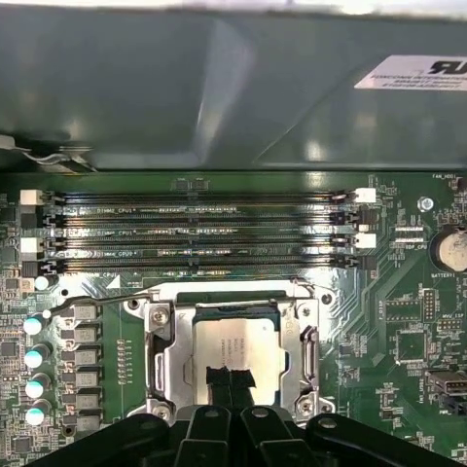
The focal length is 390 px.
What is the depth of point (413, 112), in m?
0.10
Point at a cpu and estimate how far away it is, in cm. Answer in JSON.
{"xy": [235, 342], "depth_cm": 18.2}
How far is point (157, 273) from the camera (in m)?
0.19
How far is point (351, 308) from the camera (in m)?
0.20
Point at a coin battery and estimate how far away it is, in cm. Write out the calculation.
Pixel: (456, 250)
Edge pixels: (453, 231), (453, 271)
Apparent size = 271 - 231 = 40 px
Real size ~ 2.1 cm
Distance from the camera = focal length * real size / apparent size = 390 * 2.1 / 40 = 20.5 cm
